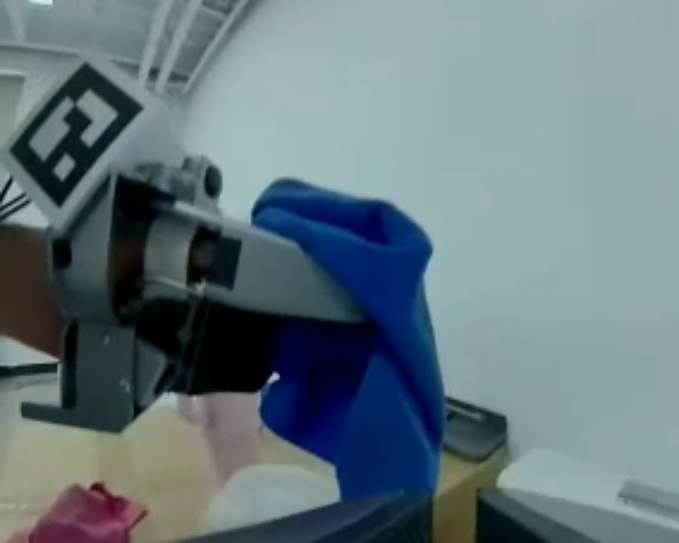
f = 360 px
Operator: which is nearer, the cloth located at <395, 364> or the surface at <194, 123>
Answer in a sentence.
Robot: The cloth located at <395, 364> is closer.
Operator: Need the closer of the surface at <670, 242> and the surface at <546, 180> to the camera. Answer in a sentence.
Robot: The surface at <670, 242> is closer.
